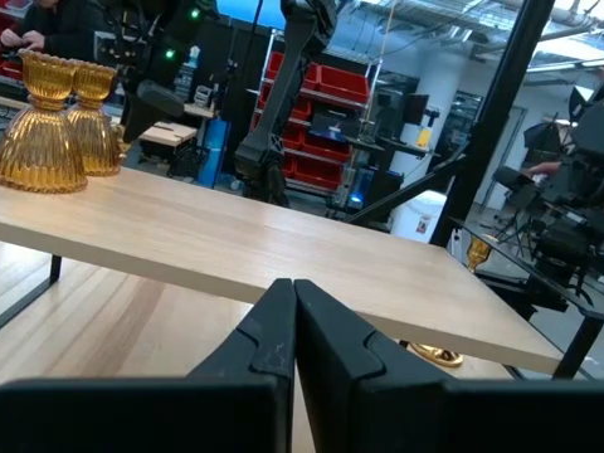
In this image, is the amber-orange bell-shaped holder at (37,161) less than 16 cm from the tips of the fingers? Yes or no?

no

